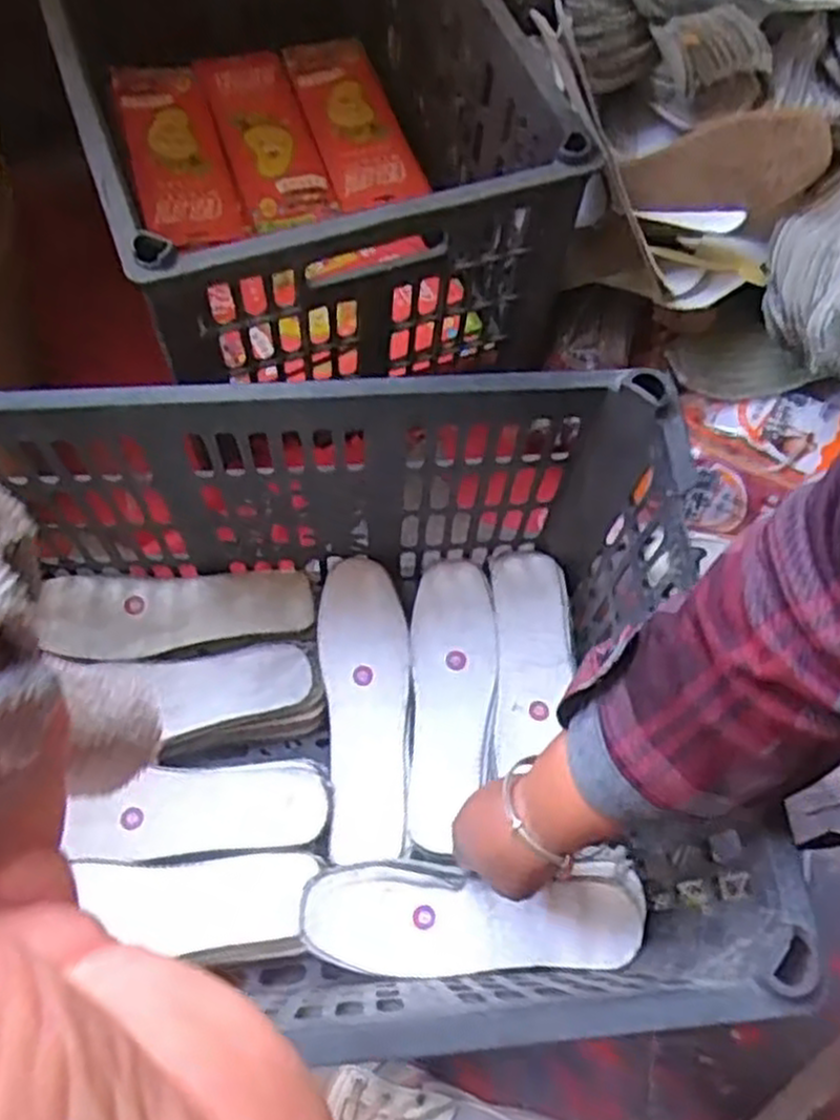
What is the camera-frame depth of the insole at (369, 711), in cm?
63.4
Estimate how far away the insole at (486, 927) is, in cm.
54.1
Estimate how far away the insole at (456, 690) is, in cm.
64.0
